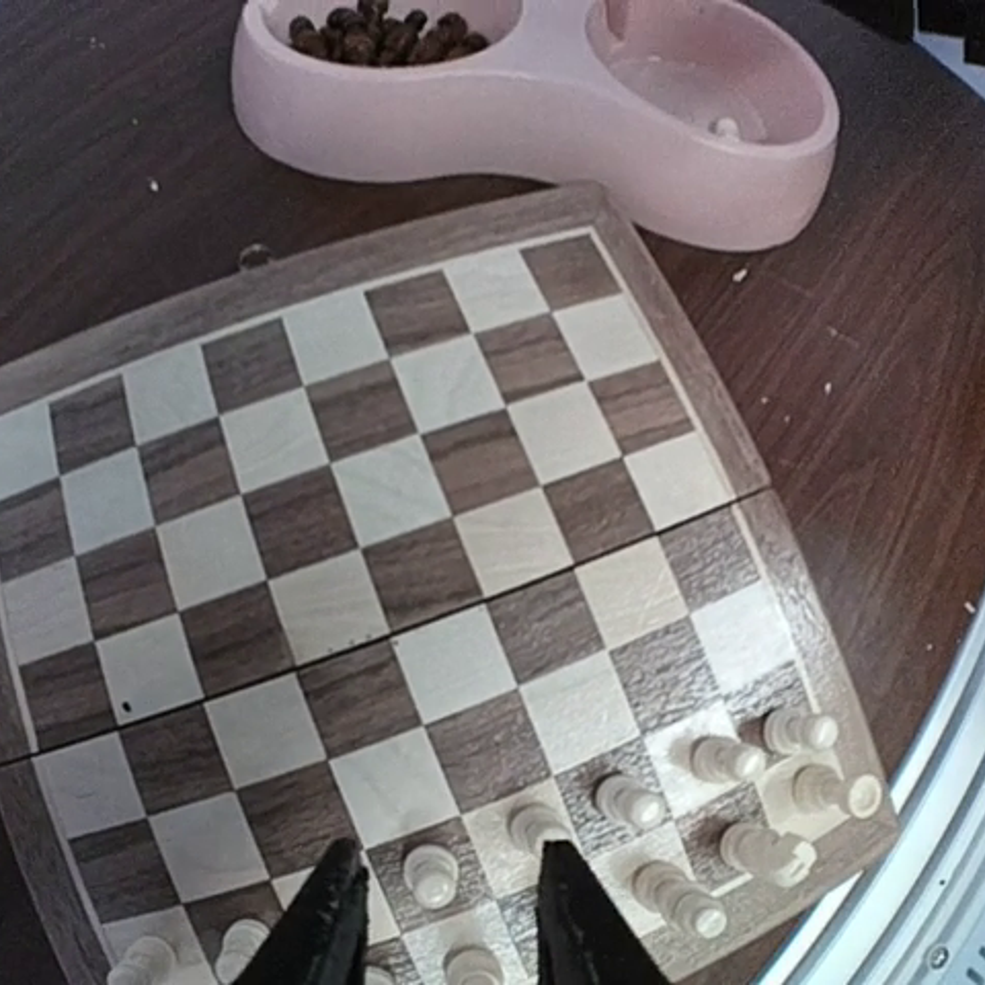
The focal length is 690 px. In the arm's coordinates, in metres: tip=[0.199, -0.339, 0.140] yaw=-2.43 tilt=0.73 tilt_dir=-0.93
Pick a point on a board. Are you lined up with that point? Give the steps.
Board: at (384, 538)
Where the gripper would land, going straight down: (431, 798)
Gap right in the picture ≈ -0.014 m
Gap up in the picture ≈ 0.080 m
Picture right, in the arm's axes = (cos(yaw), sin(yaw)) = (cos(-2.43), sin(-2.43)) = (-0.757, -0.653)
Picture up, in the arm's axes = (-sin(yaw), cos(yaw)) = (0.653, -0.757)
Move = gap right × picture right + gap up × picture up = -0.014 × (-0.757, -0.653) + 0.080 × (0.653, -0.757) = (0.063, -0.051) m
New position = tip + move = (0.199, -0.339) + (0.063, -0.051) = (0.262, -0.390) m
Distance to move = √(0.063² + (-0.051)²) = 0.081 m
Lined up (within 0.02 m)? 0.081 ≥ 0.02, so no
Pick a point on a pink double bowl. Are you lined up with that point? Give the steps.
Pink double bowl: at (686, 103)
Where the gripper would land, going straight down: (431, 798)
Gap right in the picture ≈ 0.130 m
Gap up in the picture ≈ 0.317 m
Picture right, in the arm's axes = (cos(yaw), sin(yaw)) = (cos(-2.43), sin(-2.43)) = (-0.757, -0.653)
Picture up, in the arm's axes = (-sin(yaw), cos(yaw)) = (0.653, -0.757)
Move = gap right × picture right + gap up × picture up = 0.130 × (-0.757, -0.653) + 0.317 × (0.653, -0.757) = (0.109, -0.325) m
New position = tip + move = (0.199, -0.339) + (0.109, -0.325) = (0.308, -0.664) m
Distance to move = √(0.109² + (-0.325)²) = 0.343 m
Lined up (within 0.02 m)? 0.343 ≥ 0.02, so no
